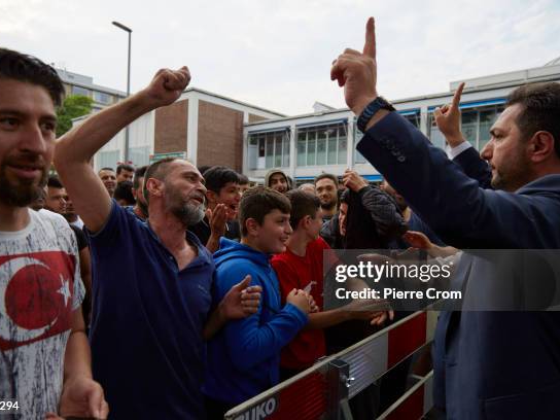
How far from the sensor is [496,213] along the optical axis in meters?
1.10

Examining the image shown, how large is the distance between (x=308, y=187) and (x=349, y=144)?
63.6 ft

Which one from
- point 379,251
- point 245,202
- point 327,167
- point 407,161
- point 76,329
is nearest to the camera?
point 407,161

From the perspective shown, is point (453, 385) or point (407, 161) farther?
point (453, 385)

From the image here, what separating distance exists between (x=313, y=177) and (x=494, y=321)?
81.2 ft

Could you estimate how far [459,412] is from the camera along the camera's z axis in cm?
143

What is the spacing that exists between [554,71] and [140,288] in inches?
1176

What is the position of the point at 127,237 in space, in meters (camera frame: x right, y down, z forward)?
(-0.71, 0.13, 1.76)

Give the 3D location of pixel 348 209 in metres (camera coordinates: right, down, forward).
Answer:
(0.60, -0.01, 3.42)

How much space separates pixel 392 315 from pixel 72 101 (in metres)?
37.8

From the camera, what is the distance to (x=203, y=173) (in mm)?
4397

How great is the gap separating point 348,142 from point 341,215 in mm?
20951

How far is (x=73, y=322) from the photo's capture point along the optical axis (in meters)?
1.38

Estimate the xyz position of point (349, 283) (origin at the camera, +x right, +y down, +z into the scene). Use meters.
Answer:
(0.53, 0.56, 2.96)

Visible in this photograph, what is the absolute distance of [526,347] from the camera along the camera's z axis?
1.27 metres

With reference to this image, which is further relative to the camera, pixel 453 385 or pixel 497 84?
pixel 497 84

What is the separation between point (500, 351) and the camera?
4.28ft

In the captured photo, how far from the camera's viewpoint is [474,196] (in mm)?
1058

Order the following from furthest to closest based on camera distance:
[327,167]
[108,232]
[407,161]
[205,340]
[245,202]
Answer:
[327,167], [245,202], [205,340], [108,232], [407,161]

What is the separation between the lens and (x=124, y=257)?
68.6 inches

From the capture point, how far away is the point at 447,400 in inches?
63.0

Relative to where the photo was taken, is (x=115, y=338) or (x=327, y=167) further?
(x=327, y=167)

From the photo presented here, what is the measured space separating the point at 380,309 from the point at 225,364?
125 centimetres
